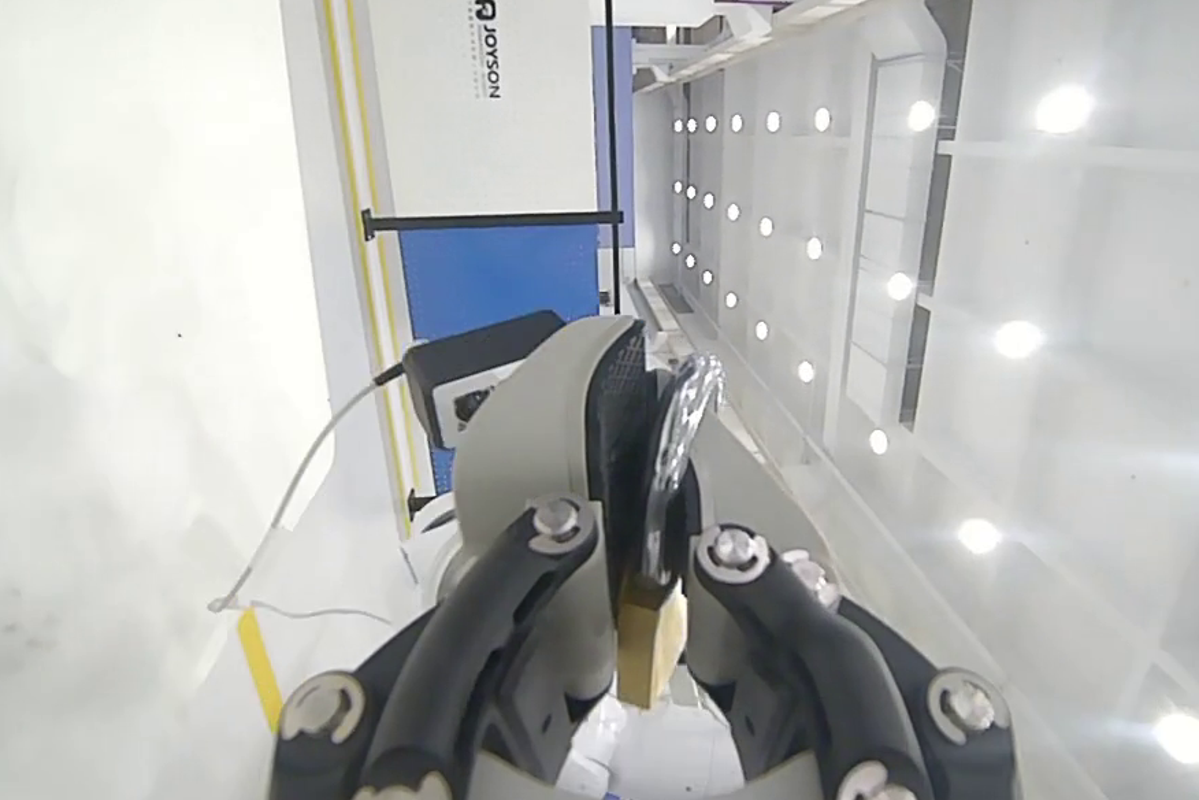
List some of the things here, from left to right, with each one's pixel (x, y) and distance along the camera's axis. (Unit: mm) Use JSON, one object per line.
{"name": "black electronic device", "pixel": [449, 378], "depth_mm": 242}
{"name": "blue partition panel", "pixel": [457, 281], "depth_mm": 2884}

